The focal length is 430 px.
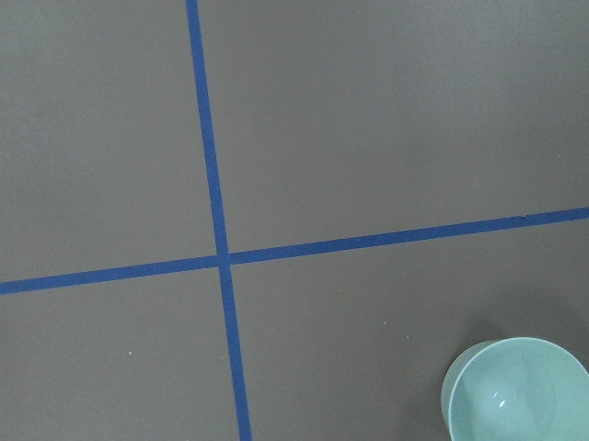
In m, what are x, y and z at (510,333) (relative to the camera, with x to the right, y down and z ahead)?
(0.191, 0.098, 0.378)

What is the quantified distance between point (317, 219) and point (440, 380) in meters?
0.18

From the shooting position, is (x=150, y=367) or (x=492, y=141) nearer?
(x=150, y=367)

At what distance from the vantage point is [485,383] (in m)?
0.37

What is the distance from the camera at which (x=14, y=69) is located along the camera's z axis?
1.229 feet

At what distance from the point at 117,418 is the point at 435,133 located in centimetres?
37.1

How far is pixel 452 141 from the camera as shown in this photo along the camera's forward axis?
386 mm

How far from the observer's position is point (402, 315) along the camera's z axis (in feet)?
1.23

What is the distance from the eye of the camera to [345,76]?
1.266 feet

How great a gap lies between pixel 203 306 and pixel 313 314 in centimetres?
9.5

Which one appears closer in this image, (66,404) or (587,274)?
(66,404)

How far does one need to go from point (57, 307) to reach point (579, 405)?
436 mm

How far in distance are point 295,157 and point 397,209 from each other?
101 millimetres

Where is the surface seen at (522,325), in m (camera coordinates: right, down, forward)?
(0.202, 0.092, 0.378)

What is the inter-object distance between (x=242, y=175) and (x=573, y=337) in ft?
1.08

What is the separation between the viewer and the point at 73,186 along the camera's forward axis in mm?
370

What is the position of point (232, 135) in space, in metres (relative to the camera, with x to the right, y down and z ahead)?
(-0.055, -0.077, 0.378)

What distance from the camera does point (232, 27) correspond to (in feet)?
1.26

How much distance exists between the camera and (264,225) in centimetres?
37.5

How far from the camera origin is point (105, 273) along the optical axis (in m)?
0.37
